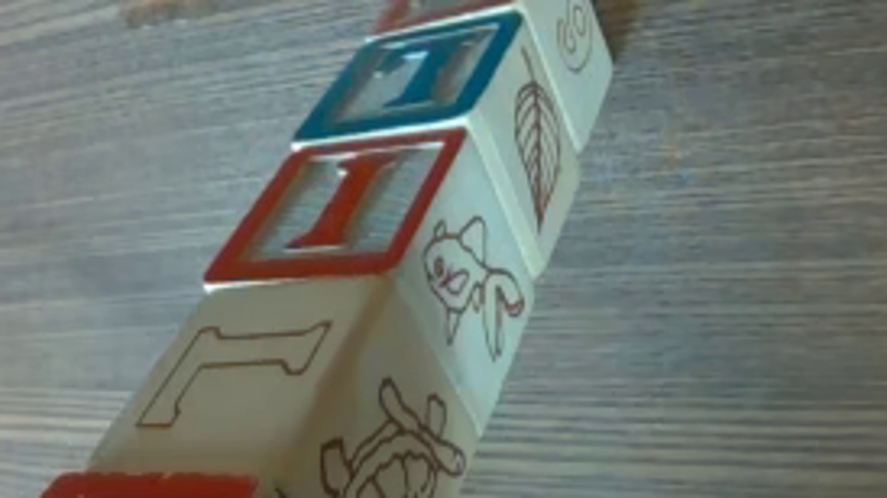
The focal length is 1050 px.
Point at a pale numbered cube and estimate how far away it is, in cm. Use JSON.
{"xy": [296, 392], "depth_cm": 10.8}
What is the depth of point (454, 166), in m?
0.14
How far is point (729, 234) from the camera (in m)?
0.22
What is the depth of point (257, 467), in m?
0.10
